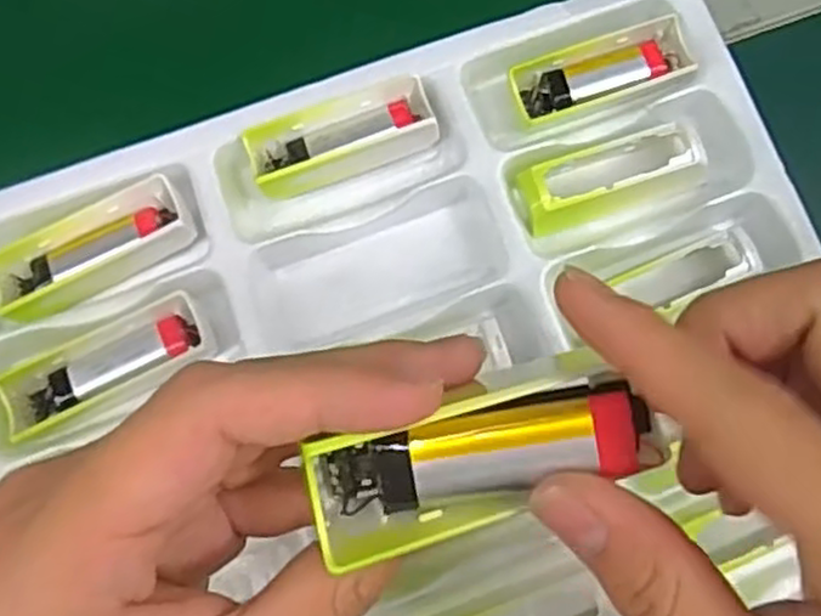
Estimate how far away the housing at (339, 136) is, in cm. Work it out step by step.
Edges: (252, 170), (431, 106)
Real size ~ 8.2 cm
Size in pixels = sqrt((431 - 252)**2 + (170 - 106)**2) = 190 px
Focal length ~ 840 px
Distance from the camera = focal length * real size / size in pixels = 840 * 8.2 / 190 = 36.3 cm
